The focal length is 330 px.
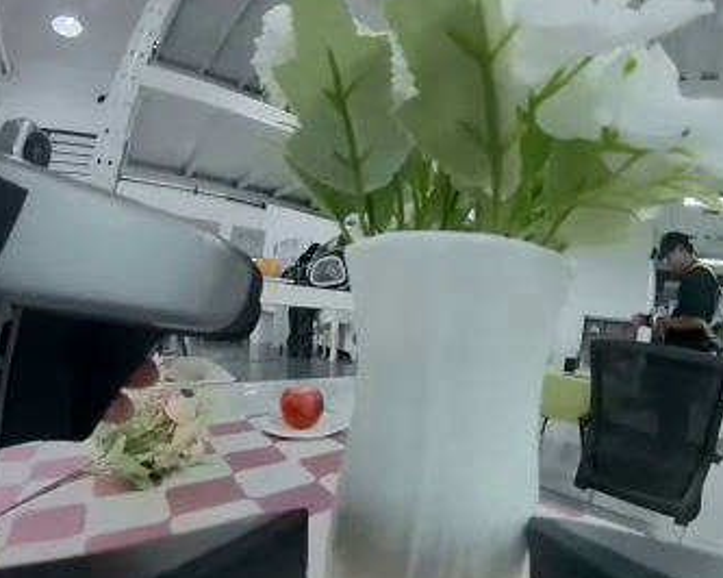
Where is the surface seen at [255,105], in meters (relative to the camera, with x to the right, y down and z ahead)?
(-0.254, -0.432, 0.750)

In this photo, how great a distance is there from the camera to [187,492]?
32.5cm

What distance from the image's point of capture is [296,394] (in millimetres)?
556

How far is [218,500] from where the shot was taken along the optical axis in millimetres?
314

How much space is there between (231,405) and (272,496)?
0.389 metres

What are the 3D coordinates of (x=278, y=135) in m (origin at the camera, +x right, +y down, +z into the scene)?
(-0.214, -0.393, 0.840)

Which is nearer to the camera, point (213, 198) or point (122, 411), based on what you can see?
point (122, 411)

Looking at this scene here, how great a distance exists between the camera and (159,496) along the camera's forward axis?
307 mm

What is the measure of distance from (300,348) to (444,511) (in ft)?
15.606

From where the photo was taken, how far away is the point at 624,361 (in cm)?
84.0

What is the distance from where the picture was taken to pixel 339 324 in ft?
14.266

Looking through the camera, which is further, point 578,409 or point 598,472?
point 578,409

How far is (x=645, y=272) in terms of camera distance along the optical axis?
3.842 meters

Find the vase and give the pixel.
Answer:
(439, 416)

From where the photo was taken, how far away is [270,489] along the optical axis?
348 mm

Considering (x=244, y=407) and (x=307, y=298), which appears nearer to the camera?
(x=244, y=407)

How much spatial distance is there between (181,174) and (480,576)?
1.385 m

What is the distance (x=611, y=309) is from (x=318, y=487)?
17.510ft
